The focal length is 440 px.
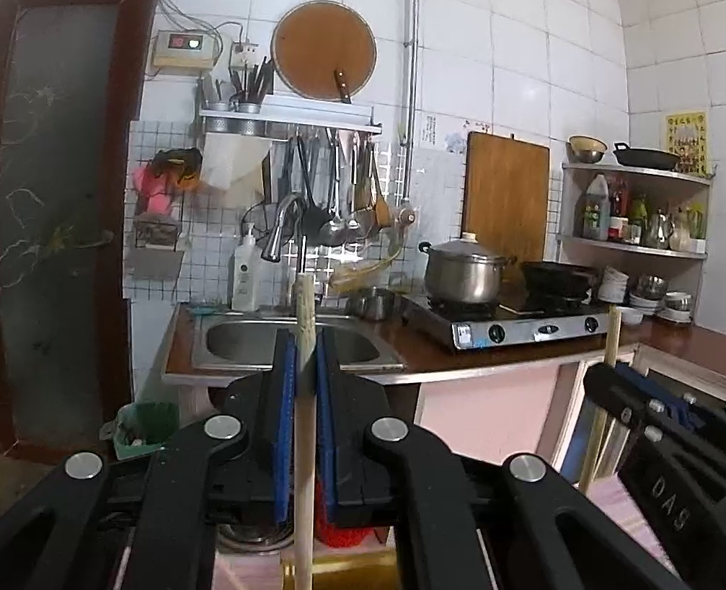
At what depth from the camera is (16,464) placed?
4.226 feet

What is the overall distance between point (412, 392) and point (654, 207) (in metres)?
1.500

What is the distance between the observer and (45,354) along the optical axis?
1308 millimetres

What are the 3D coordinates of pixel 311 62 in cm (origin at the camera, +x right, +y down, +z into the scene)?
(-16.0, -77.5, 134.2)

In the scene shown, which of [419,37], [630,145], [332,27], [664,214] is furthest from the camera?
[630,145]

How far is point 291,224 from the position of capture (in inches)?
53.60

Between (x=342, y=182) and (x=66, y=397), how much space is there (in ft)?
4.213

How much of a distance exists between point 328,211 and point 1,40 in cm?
134.7

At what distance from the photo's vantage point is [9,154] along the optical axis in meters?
1.104

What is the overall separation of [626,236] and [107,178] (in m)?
2.040

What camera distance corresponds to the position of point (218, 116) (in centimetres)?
122.1

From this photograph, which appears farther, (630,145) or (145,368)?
(630,145)

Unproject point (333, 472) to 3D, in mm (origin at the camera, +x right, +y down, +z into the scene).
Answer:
(-4, 31, 73)

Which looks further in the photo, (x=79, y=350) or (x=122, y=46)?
(x=79, y=350)

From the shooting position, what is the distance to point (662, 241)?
5.193 ft

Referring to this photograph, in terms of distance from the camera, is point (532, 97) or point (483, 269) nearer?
point (483, 269)

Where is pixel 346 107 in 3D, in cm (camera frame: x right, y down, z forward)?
(-4.6, -63.0, 141.0)

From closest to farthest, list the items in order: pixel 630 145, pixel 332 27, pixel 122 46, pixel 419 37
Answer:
pixel 122 46
pixel 332 27
pixel 419 37
pixel 630 145

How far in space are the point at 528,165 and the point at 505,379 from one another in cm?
94.6

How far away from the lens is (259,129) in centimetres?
129.2

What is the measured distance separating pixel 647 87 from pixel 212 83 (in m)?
2.080

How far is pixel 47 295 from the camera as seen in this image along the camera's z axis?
126.8 centimetres

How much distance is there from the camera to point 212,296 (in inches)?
56.11
